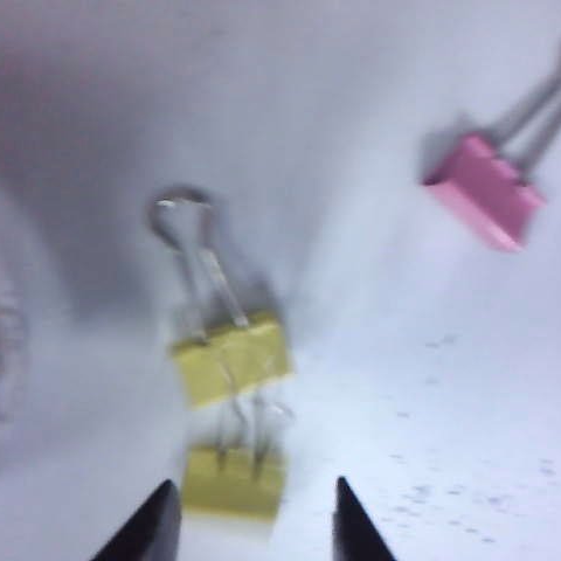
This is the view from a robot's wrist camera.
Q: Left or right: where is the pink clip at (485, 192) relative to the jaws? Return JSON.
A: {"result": "right"}
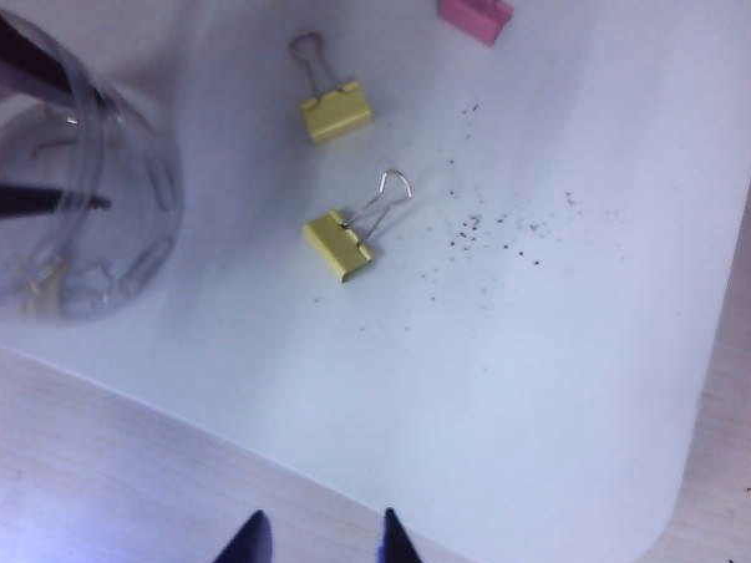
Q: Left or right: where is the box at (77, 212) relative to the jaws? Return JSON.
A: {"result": "left"}
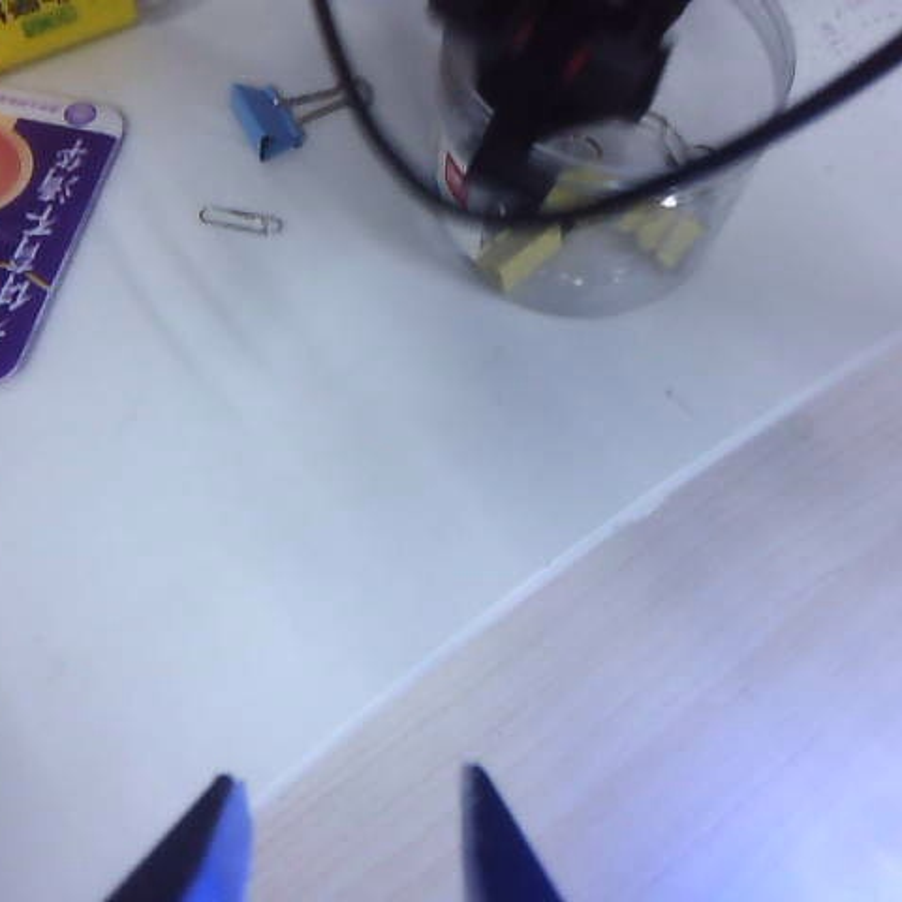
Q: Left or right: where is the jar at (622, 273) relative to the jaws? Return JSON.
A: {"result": "right"}
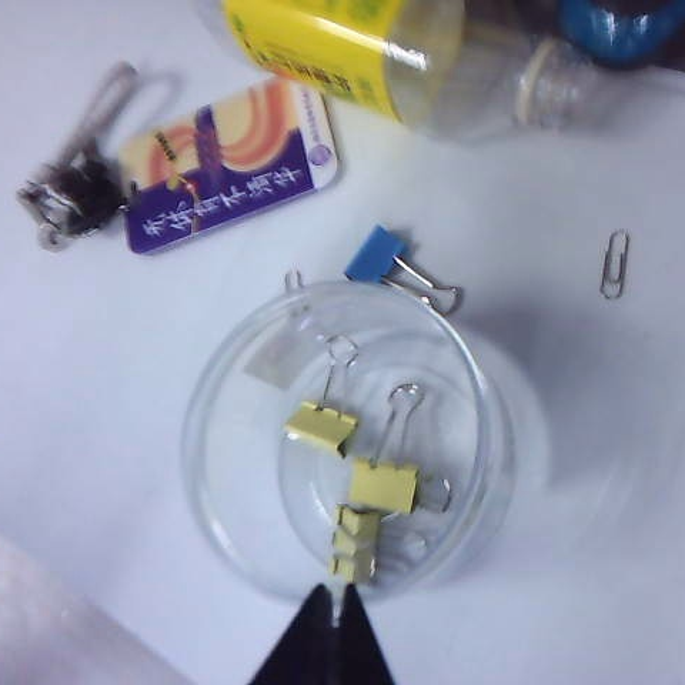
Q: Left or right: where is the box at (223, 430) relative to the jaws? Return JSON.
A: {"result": "left"}
